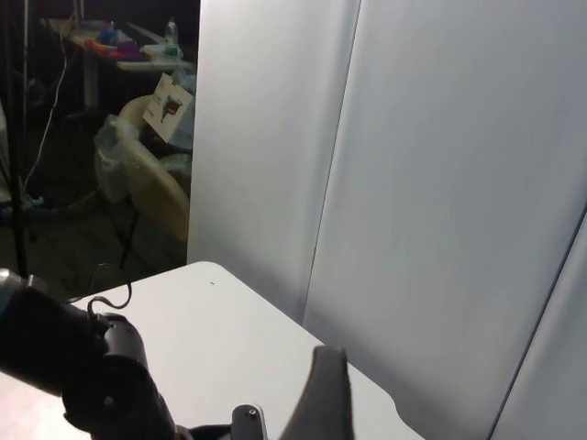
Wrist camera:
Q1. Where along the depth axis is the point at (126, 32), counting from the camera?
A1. Estimated at 316.4 centimetres.

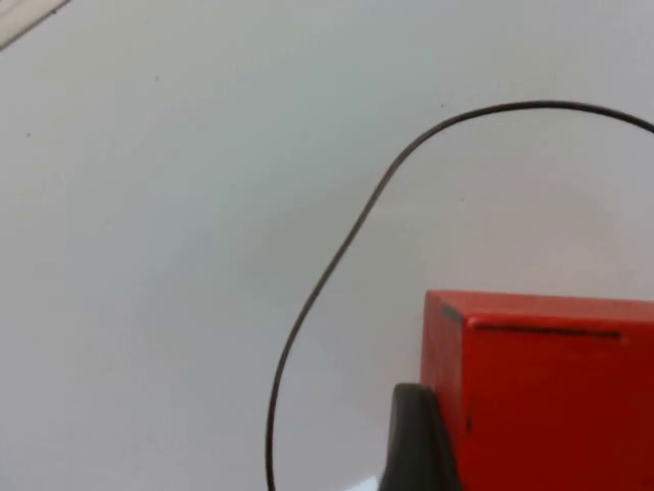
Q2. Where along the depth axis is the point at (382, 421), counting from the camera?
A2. Estimated at 15.0 centimetres.

